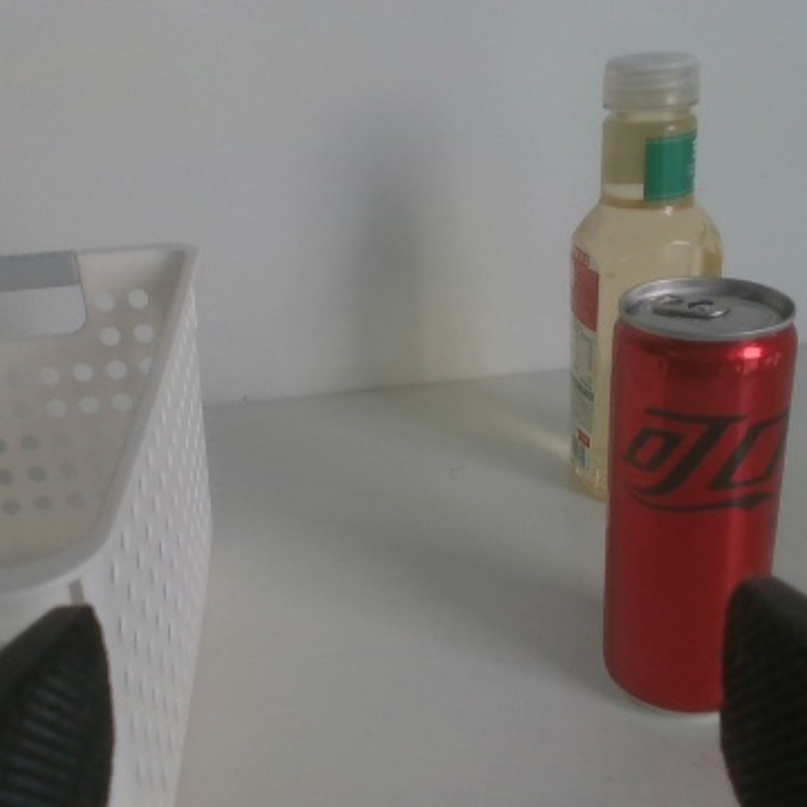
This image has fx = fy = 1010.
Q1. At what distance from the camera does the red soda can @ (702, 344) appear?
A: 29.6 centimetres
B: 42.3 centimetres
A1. A

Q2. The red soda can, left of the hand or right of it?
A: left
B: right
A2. B

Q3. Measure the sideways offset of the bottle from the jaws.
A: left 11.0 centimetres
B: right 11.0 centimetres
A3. B

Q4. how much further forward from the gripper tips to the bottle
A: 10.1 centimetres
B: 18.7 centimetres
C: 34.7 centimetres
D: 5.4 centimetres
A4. C

